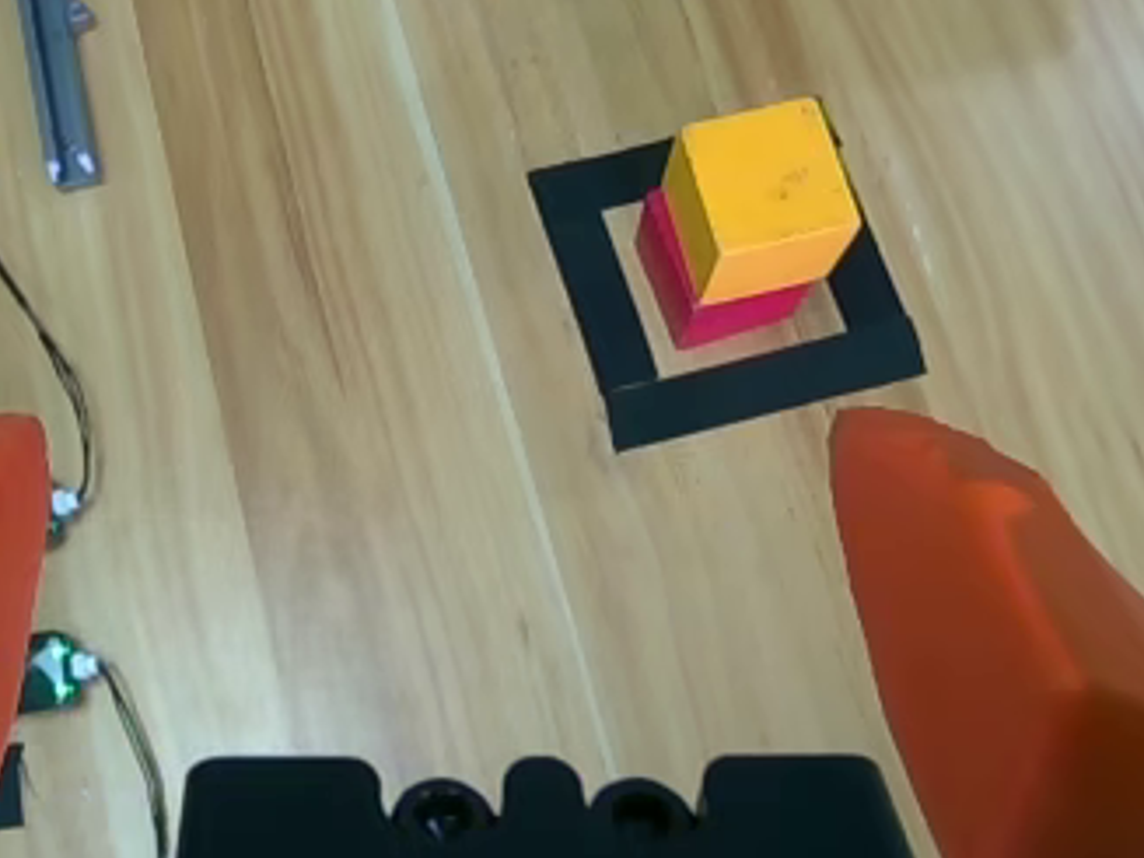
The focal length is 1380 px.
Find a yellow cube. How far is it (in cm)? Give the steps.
Pixel: (757, 187)
Edge pixels: (734, 116), (789, 289)
Size in the image = sqrt((789 - 734)^2 + (289 - 116)^2) = 182 px
Real size: about 5.3 cm
Distance = focal length * real size / size in the image = 1380 * 5.3 / 182 = 40.2 cm
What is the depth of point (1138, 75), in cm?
45.9
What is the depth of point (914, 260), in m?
0.445
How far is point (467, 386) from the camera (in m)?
0.444
